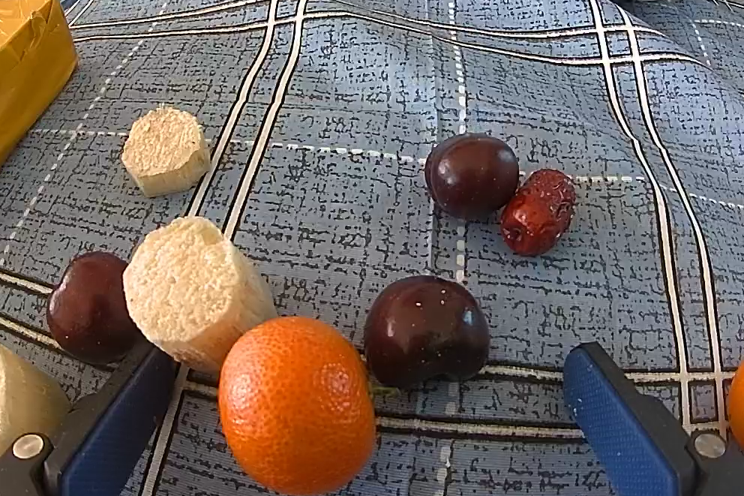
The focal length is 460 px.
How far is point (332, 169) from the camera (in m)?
0.15
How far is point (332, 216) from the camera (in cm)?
14.1
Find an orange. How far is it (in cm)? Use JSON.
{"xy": [295, 405], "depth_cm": 7.4}
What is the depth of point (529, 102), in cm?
16.4
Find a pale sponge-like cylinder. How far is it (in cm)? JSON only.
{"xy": [190, 287], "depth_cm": 9.3}
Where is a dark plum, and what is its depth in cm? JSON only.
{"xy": [424, 327], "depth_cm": 10.0}
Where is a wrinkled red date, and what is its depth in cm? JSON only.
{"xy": [536, 215], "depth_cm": 12.1}
